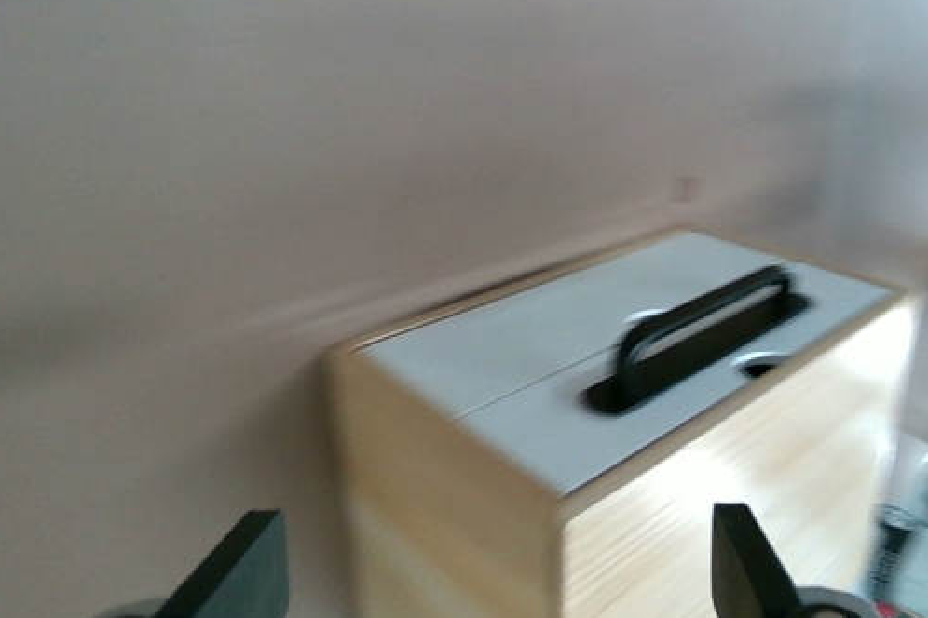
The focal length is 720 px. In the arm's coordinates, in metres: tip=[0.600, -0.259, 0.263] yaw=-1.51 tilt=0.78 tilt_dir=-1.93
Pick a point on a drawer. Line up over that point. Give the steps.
Drawer: pixel (528, 430)
Where the gripper would land: (152, 229)
Error right in the picture ≈ 0.110 m
Error up in the picture ≈ -0.095 m
Picture right, in the arm's axes = (cos(yaw), sin(yaw)) = (cos(-1.51), sin(-1.51)) = (0.061, -0.998)
Picture up, in the arm's axes = (-sin(yaw), cos(yaw)) = (0.998, 0.061)
Move = error right * picture right + error up * picture up = 0.110 * (0.061, -0.998) + (-0.095) * (0.998, 0.061) = (-0.088, -0.116) m
Goal = tip + move = (0.600, -0.259) + (-0.088, -0.116) = (0.512, -0.375) m
Distance to move = sqrt((-0.088)^2 + (-0.116)^2) = 0.146 m
Lined up before the move (within 0.02 m)? 0.146 >= 0.02, so no
